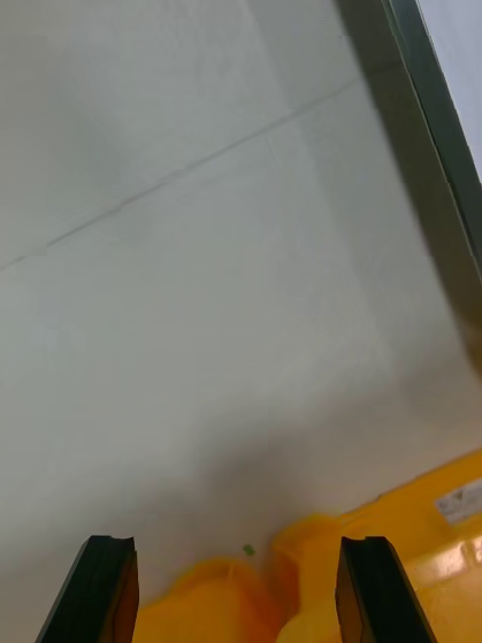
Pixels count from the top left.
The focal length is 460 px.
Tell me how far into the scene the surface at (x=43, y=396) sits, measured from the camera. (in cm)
22
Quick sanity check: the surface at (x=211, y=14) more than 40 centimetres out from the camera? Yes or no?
no
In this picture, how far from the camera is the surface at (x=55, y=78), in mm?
196
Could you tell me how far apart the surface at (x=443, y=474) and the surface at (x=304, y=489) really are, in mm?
72
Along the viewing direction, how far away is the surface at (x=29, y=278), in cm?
21
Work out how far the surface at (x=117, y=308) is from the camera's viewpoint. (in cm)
22
